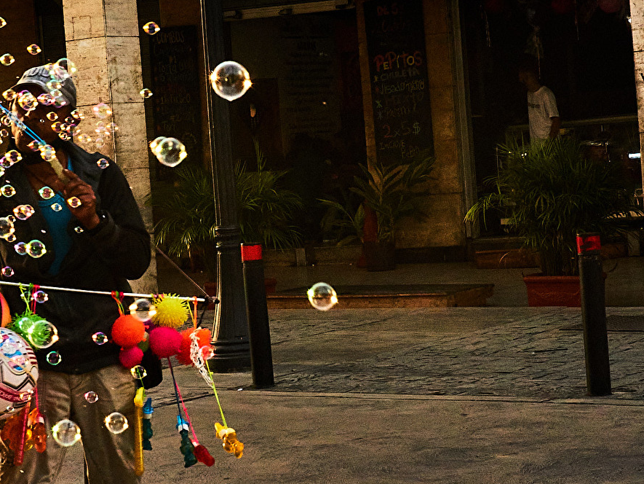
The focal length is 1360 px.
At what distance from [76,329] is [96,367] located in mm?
149

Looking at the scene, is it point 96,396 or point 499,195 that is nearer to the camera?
point 96,396

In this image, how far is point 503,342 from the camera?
1095cm

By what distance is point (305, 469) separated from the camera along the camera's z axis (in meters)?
7.01

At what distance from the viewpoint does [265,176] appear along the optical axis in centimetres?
1563

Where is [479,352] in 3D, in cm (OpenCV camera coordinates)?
(121, 85, 1053)

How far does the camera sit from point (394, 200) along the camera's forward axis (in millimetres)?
17773

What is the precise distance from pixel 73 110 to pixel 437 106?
1344 cm

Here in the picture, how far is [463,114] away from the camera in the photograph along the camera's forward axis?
58.8 feet

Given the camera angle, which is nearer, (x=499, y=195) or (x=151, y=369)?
(x=151, y=369)

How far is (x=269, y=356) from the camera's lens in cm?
971

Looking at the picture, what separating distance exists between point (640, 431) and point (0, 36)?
15784 millimetres

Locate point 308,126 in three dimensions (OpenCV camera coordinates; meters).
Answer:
(-0.19, -1.62, 19.12)

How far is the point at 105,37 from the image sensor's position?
14.9 metres

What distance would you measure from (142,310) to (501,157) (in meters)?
13.5

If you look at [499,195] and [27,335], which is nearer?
[27,335]

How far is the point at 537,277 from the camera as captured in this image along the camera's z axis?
13040mm

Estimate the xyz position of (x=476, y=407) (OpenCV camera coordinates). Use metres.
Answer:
(0.94, 1.01, 8.37)

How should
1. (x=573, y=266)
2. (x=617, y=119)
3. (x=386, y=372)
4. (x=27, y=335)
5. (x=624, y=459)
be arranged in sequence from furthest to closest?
(x=617, y=119)
(x=573, y=266)
(x=386, y=372)
(x=624, y=459)
(x=27, y=335)

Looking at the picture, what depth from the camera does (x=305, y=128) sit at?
19.1 meters

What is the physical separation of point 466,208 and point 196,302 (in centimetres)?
1272

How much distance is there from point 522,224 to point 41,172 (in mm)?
8745

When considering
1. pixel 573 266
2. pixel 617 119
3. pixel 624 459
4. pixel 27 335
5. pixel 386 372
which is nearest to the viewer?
pixel 27 335
